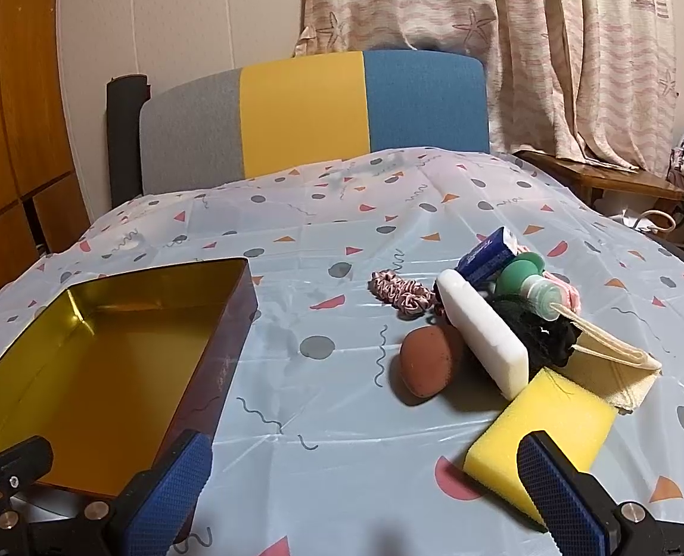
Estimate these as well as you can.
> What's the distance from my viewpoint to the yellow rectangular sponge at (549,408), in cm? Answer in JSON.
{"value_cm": 19}
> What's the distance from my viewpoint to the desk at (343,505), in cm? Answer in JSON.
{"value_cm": 18}
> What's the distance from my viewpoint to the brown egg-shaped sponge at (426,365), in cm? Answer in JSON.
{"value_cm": 25}
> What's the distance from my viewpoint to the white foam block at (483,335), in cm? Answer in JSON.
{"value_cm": 22}
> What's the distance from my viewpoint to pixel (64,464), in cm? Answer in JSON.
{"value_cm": 21}
